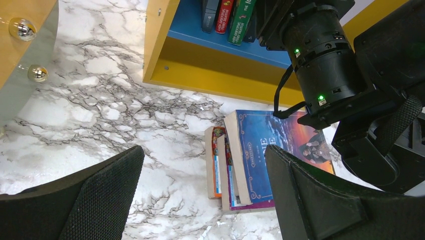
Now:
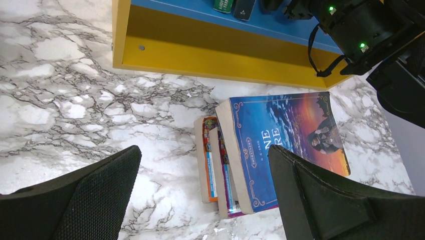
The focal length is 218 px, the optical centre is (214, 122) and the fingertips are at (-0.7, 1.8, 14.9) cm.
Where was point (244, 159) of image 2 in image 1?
[245, 159]
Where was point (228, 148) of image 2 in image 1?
[233, 150]
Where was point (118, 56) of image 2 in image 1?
[148, 73]
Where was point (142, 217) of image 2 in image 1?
[158, 204]
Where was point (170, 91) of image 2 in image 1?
[186, 104]
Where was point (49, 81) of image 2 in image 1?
[95, 89]
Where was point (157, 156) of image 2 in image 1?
[173, 155]
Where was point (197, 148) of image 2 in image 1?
[206, 152]
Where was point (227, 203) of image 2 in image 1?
[229, 198]
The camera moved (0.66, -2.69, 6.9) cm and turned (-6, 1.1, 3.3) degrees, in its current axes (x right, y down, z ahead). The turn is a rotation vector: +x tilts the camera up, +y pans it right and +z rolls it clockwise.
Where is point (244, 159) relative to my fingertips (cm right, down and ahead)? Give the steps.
Match in image 1: (245, 159)
Lens distortion: small
Corrected for the turn = (245, 159) rotated by (6, -1.1, -3.3) degrees = (242, 134)
Disparity in y = 134 − 159 = -25 px
Pixels from centre = 134 − 122 = 12 px
Depth = (focal length × move down − pixels from centre × move ahead) / disparity = (218 × (-2.69) − 12 × 6.9) / (-25) = (-586.42 − 82.8) / (-25) = -669.22 / (-25) = 26.8 cm
Right of the camera = (x − centre x) × depth / focal length = (244 − 214) × 26.8 / 218 = 3.7 cm
Down from the camera = (y − centre y) × depth / focal length = (159 − 122) × 26.8 / 218 = 4.5 cm
From the fingertips = (right, down, depth) − fingertips = (3.7, 4.5, 26.8) − (-0.7, 1.8, 14.9) = (4.4, 2.7, 11.9) cm
If I closed now, would that point be between the fingertips? no
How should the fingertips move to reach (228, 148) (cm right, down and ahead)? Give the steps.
Match in image 1: (233, 150)
Lens distortion: small
Corrected for the turn = (233, 150) rotated by (6, -1.1, -3.3) degrees = (230, 126)
Disparity in y = 126 − 148 = -22 px
Pixels from centre = 126 − 122 = 4 px
Depth = (focal length × move down − pixels from centre × move ahead) / disparity = (218 × (-2.69) − 4 × 6.9) / (-22) = (-586.42 − 27.6) / (-22) = -614.02 / (-22) = 27.9 cm
Right of the camera = (x − centre x) × depth / focal length = (228 − 214) × 27.9 / 218 = 1.8 cm
Down from the camera = (y − centre y) × depth / focal length = (148 − 122) × 27.9 / 218 = 3.3 cm
From the fingertips = (right, down, depth) − fingertips = (1.8, 3.3, 27.9) − (-0.7, 1.8, 14.9) = (2.5, 1.5, 13.0) cm
If I closed now, would that point be between the fingertips? no
